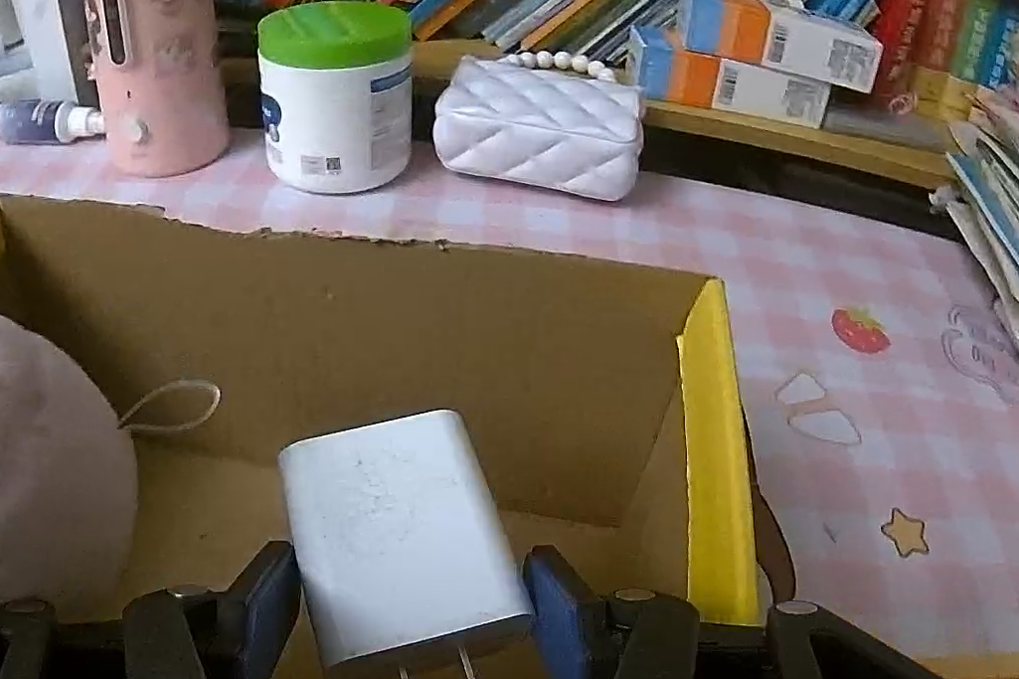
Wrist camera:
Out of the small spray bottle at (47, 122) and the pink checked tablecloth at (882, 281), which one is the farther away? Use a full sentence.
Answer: When the small spray bottle at (47, 122) and the pink checked tablecloth at (882, 281) are compared by camera distance, the farther is the small spray bottle.
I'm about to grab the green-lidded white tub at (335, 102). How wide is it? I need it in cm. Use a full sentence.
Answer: The true width of the green-lidded white tub at (335, 102) is 9.2cm.
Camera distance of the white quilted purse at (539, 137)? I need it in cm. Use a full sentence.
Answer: The image puts the white quilted purse at (539, 137) at a depth of 41.9cm.
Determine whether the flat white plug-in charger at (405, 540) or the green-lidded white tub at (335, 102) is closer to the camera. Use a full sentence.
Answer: Of the flat white plug-in charger at (405, 540) and the green-lidded white tub at (335, 102), the camera is closer to the flat white plug-in charger.
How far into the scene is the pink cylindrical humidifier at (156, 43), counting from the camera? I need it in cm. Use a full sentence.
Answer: The pink cylindrical humidifier at (156, 43) is at a depth of 40.8cm.
